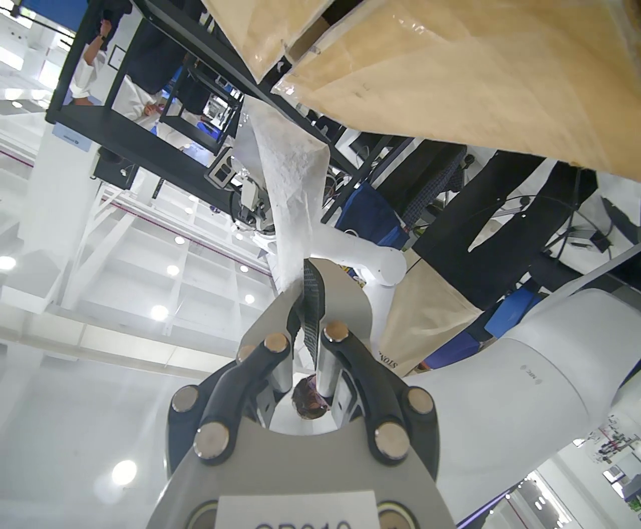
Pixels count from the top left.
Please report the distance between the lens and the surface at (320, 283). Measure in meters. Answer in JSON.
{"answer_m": 0.102}
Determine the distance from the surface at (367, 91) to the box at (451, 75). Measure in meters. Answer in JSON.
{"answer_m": 0.086}
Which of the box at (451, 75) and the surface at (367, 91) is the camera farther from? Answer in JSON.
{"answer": "surface at (367, 91)"}
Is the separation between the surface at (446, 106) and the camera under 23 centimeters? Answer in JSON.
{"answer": true}
